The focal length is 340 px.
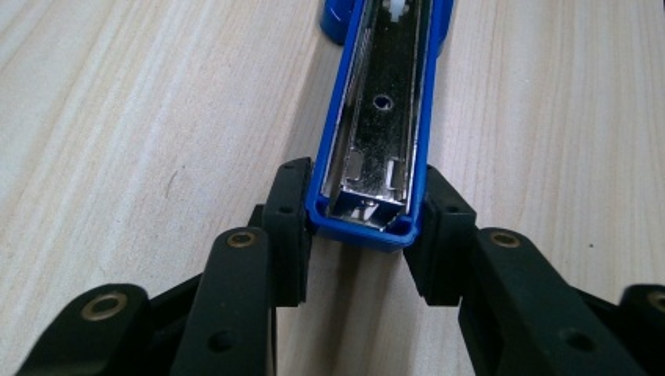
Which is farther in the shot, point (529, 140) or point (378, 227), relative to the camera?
point (529, 140)

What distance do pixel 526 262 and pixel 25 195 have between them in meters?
0.140

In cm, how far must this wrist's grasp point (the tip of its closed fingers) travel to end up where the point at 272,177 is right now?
3.1

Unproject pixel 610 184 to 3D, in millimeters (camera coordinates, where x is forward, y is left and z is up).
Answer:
(127, -105, 2)

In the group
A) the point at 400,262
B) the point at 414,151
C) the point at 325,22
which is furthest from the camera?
the point at 325,22

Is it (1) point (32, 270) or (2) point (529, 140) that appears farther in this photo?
(2) point (529, 140)

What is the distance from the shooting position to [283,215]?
0.074 m

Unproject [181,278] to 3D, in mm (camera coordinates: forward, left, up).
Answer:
(103, 46, -27)

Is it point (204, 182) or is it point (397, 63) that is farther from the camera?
point (204, 182)

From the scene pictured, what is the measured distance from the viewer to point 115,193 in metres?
0.109

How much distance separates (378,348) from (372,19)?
0.310 ft

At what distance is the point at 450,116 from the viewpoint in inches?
5.10

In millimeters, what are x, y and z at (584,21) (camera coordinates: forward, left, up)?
(152, -113, 75)

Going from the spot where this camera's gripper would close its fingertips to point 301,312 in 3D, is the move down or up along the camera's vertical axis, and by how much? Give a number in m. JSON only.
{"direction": "down", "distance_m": 0.036}

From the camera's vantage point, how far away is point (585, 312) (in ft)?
0.172

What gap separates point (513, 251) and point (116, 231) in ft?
0.360

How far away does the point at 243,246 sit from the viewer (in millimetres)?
68

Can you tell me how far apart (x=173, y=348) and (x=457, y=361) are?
3.22 inches

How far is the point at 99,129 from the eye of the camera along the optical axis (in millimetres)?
115

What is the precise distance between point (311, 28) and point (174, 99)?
0.059 meters

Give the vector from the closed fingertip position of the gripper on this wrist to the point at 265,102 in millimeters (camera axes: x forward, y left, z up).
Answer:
(12, 34, 33)

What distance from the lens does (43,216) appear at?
4.11 inches

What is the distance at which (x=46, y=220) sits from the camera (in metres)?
0.104

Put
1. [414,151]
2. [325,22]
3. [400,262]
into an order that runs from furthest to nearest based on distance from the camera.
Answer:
[325,22] → [400,262] → [414,151]

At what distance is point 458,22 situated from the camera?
0.473ft

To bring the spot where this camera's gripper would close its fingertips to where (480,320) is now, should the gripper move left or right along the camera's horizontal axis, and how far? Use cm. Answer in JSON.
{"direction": "right", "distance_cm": 2.1}

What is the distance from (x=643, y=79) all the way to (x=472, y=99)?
3.14 inches
